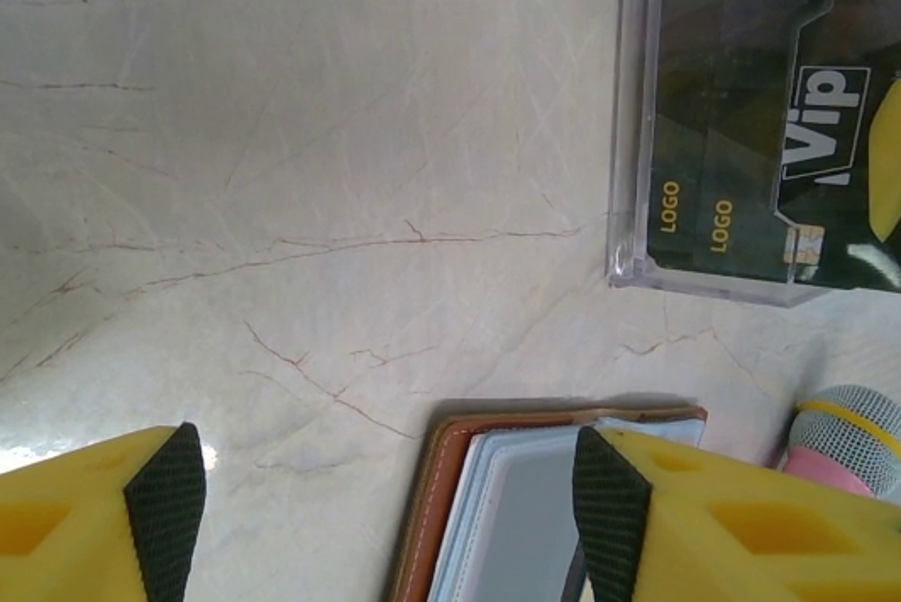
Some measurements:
does the gripper need to shift right to line up with the microphone
Write 1 for yes and 0 for no. Answer: 1
How far does the TCP still need to travel forward to reach the level of the microphone? Answer: 16.8 centimeters
